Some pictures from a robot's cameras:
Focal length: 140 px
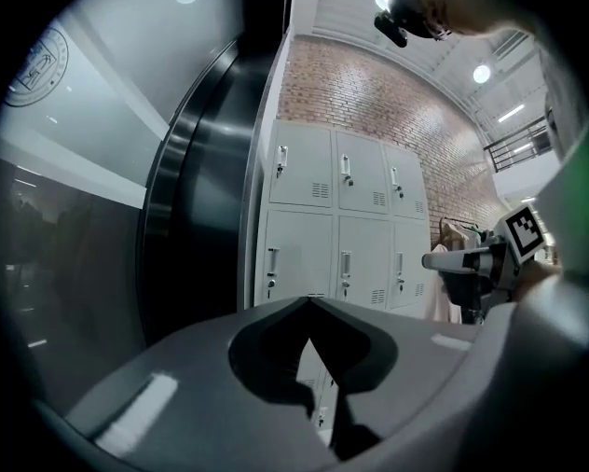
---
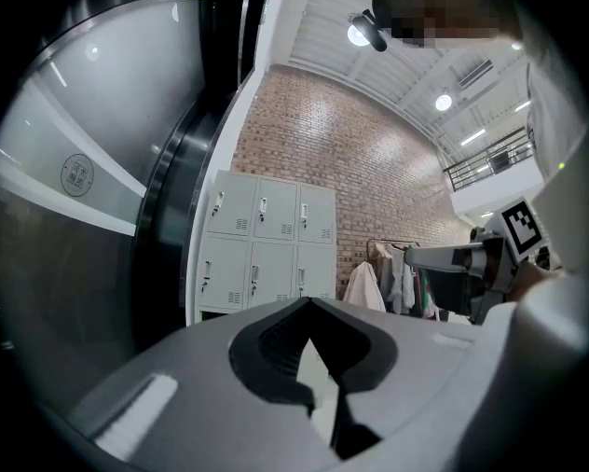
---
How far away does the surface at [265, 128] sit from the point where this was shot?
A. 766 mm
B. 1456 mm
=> B
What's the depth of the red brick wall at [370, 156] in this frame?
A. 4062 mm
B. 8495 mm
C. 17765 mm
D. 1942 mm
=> D
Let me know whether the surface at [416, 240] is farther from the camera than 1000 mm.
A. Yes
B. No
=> A
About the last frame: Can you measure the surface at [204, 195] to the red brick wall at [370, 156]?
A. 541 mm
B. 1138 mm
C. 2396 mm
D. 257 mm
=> C
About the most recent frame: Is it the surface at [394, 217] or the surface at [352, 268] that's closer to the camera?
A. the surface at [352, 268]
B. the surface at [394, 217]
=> A
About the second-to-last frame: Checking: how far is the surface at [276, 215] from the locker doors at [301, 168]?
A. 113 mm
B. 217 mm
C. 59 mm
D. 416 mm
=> B
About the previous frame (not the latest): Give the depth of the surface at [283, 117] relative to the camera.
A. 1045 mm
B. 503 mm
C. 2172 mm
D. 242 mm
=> A
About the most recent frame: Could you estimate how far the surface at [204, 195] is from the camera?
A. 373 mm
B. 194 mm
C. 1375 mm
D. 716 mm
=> D
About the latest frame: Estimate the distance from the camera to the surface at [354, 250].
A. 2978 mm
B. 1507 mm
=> B
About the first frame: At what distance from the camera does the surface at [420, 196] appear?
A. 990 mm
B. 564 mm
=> B
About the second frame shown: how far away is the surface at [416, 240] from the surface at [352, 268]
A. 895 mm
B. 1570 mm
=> B
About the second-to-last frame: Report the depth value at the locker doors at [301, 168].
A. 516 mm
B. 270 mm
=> A
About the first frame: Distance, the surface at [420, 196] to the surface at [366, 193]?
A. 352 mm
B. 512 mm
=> A
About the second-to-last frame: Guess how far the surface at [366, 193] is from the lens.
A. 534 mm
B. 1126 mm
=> A
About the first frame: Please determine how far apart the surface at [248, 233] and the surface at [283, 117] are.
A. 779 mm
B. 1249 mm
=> B
